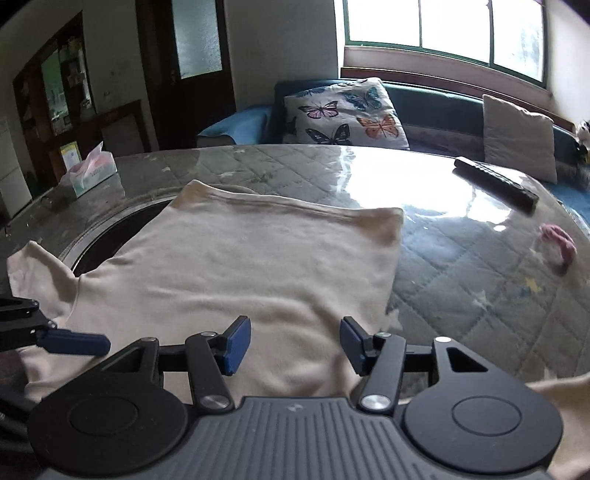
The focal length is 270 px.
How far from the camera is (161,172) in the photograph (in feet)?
1.489

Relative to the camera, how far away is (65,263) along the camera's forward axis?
27.1cm

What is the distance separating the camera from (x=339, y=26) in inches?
56.28

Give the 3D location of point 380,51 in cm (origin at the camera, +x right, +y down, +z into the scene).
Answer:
(71.9, -171.5, 174.3)

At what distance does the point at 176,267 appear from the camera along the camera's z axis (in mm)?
244

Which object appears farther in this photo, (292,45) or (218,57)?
(218,57)

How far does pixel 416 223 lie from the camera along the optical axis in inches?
10.82

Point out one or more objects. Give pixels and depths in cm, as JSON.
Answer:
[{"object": "counter", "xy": [461, 259], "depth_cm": 22.7}]

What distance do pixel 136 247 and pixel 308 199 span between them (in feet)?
0.688

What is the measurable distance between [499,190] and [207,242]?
425 mm

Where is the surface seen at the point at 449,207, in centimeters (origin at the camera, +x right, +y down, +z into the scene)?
(19.1, -5.9, 29.8)

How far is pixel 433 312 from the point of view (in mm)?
185

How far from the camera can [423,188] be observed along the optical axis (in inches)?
13.30

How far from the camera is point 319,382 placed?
0.141 m

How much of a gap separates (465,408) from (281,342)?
0.448ft

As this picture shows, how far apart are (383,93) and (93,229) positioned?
1541 mm

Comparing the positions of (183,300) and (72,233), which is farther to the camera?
(72,233)

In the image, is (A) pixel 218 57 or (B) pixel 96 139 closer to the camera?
(A) pixel 218 57
